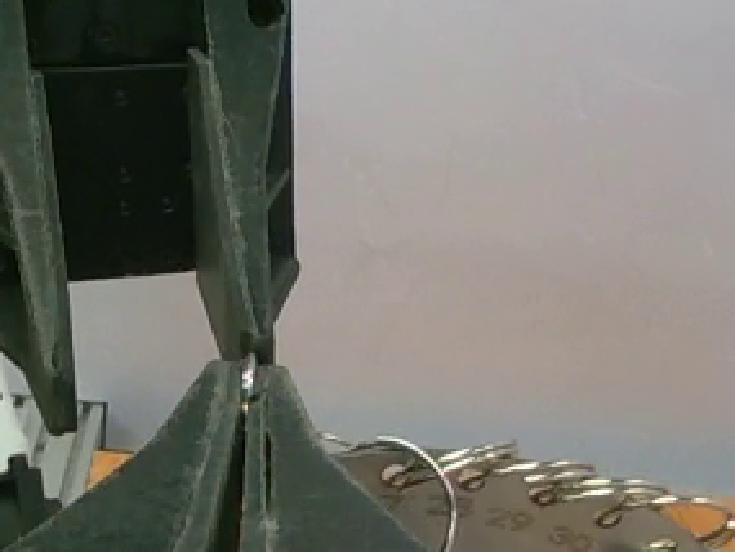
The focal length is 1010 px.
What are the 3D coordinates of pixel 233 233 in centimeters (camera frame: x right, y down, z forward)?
(-2.3, -0.7, 17.2)

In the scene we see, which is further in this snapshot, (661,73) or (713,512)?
(713,512)

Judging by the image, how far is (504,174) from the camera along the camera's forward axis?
847 millimetres

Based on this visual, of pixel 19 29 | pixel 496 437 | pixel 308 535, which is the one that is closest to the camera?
pixel 308 535

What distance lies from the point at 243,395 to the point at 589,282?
2.615 ft

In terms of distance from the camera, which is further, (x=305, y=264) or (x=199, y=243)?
(x=305, y=264)

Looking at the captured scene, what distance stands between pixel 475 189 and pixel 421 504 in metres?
0.266

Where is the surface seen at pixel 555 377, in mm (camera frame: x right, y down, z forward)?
(170, 92, 931)

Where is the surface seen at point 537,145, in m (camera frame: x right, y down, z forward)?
(0.139, -0.108, 0.841)

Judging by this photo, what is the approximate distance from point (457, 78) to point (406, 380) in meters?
0.276

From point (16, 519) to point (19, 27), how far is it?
41.6cm

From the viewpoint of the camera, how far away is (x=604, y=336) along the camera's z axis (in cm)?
92.0

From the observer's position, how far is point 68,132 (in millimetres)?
213

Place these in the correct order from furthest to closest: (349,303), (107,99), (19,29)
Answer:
1. (349,303)
2. (107,99)
3. (19,29)

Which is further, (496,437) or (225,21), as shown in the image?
(496,437)

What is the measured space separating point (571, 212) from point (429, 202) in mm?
123

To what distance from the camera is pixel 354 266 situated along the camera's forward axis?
866 millimetres

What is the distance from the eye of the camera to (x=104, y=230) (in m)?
0.223

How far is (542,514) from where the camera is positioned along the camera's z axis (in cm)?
86.0

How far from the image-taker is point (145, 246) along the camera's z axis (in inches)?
8.97

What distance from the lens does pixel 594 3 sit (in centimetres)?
79.6

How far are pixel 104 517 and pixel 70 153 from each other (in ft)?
0.467

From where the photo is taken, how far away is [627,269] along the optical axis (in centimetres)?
89.6
